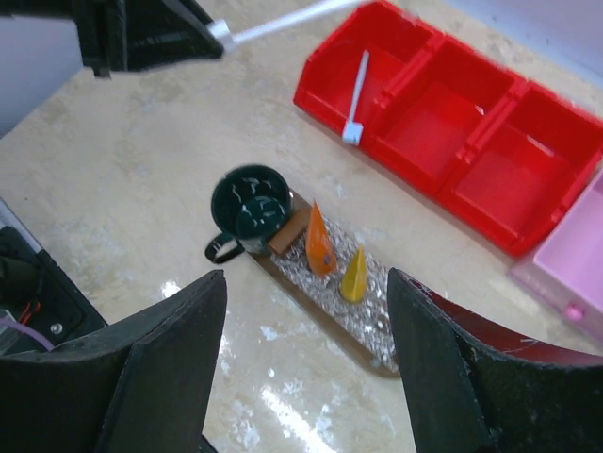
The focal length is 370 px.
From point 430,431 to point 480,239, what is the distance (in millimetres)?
429

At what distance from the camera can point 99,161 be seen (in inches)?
22.44

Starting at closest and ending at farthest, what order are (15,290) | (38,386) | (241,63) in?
(38,386) < (15,290) < (241,63)

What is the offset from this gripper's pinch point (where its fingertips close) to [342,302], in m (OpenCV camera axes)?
(0.036, 0.054, 0.232)

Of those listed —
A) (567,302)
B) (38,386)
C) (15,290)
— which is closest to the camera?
(38,386)

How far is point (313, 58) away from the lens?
0.490 m

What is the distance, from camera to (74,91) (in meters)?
0.616

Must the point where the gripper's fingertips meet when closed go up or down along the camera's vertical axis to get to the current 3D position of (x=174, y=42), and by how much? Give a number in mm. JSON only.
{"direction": "up", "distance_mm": 154}

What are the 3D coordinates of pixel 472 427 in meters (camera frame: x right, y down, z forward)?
(0.032, 0.038, 0.071)

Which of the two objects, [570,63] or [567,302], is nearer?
[567,302]

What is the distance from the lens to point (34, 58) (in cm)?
59.6

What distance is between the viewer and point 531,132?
1.634ft

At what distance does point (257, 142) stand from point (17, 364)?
0.532 meters

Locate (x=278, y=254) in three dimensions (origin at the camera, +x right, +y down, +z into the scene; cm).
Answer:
(-3.2, 2.3, 39.1)

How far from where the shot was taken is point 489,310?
0.452 meters

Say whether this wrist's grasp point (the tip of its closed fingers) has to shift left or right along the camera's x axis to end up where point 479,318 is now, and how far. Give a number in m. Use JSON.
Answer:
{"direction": "right", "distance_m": 0.045}

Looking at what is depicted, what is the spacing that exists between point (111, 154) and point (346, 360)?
1.522ft

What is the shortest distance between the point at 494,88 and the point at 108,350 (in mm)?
543

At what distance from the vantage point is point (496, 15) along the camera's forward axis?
585 millimetres

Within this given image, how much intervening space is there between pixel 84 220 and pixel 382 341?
1.505 feet

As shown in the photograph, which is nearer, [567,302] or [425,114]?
[567,302]

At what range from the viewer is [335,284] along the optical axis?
387 millimetres

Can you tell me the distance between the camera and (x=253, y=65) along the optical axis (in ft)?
1.945

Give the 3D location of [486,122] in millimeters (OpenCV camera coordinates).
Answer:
(212, -131, 438)

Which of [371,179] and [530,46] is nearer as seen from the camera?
[371,179]

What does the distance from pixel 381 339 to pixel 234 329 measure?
201 mm

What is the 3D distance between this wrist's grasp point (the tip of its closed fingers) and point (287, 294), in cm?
33.9
